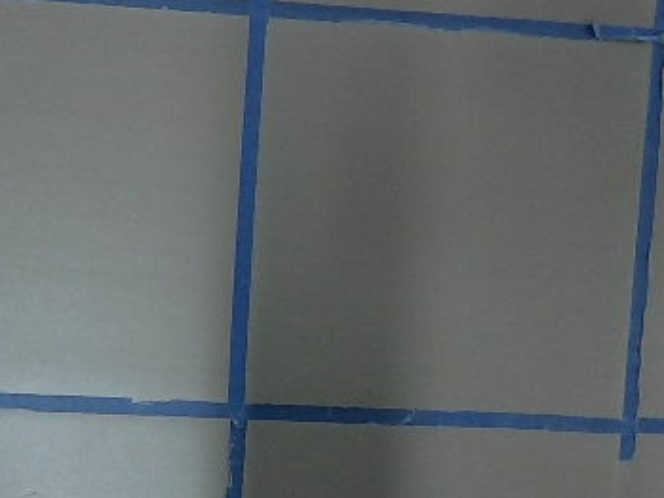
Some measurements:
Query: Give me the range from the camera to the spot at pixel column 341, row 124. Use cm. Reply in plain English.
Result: The spot at pixel column 341, row 124 has a depth from the camera of 53 centimeters.
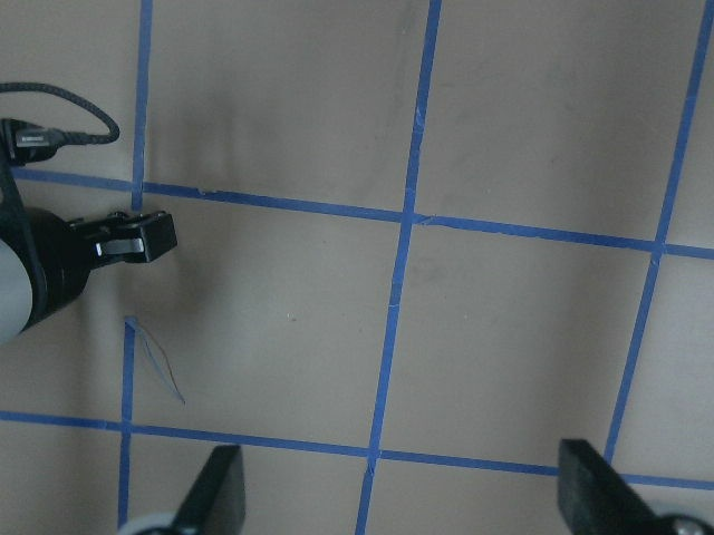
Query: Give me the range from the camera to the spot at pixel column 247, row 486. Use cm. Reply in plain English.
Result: The spot at pixel column 247, row 486 has a depth from the camera of 53 centimeters.
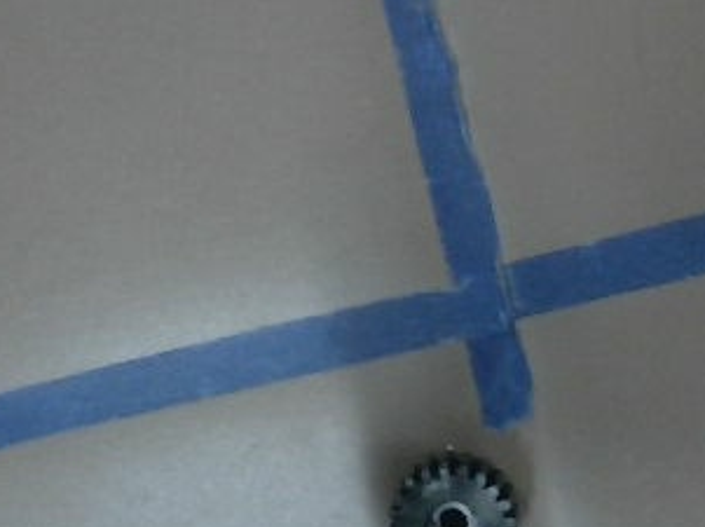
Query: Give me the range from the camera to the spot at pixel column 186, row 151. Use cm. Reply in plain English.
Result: The spot at pixel column 186, row 151 has a depth from the camera of 20 centimeters.
